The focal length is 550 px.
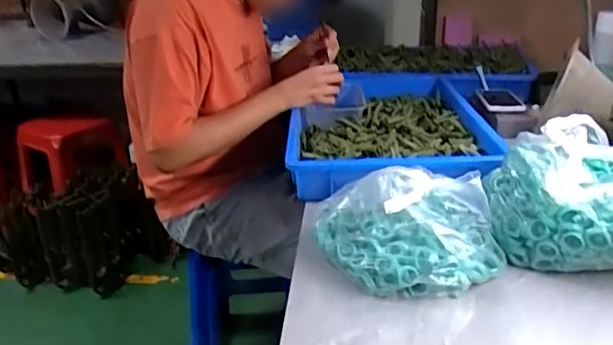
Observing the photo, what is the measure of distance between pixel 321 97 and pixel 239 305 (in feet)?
3.115

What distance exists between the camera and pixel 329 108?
1192mm

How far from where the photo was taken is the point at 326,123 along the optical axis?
1.209m

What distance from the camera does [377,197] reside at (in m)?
0.759

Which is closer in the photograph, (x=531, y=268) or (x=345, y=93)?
(x=531, y=268)

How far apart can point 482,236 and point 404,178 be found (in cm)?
12.7

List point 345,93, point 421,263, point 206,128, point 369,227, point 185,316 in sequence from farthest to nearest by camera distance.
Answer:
point 185,316, point 345,93, point 206,128, point 369,227, point 421,263

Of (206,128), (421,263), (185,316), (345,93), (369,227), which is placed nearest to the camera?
(421,263)

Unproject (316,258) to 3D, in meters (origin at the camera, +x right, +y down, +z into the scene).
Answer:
(0.014, 0.116, 0.744)

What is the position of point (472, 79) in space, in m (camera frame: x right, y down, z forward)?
(0.421, -0.236, 1.394)

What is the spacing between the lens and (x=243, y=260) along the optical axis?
1260 mm

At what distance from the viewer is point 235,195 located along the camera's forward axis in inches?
45.57

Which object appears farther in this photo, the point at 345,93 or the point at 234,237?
the point at 345,93

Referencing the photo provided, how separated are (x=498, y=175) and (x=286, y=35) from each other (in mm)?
1618

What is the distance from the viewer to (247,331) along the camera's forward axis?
1.709 metres

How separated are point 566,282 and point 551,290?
0.085 feet

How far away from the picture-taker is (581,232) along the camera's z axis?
659mm

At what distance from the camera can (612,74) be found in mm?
1352

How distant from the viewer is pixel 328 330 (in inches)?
24.57

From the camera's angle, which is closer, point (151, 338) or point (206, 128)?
point (206, 128)

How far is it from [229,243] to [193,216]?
0.322 feet

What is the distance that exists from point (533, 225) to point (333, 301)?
0.273 metres

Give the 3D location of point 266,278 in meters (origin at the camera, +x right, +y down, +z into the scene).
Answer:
(-0.129, 0.343, 1.767)
